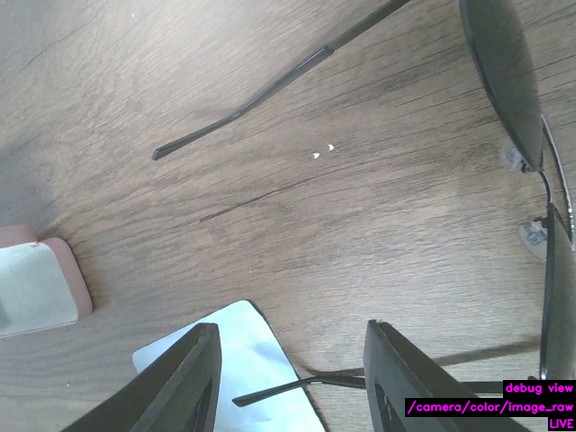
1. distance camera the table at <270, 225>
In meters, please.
0.183
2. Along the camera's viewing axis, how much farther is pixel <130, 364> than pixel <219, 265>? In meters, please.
0.070
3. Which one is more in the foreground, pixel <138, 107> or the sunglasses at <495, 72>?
sunglasses at <495, 72>
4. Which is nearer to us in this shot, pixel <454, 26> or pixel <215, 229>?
pixel <454, 26>
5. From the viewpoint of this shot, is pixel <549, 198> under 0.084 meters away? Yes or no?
No.
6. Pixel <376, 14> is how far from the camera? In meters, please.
0.135
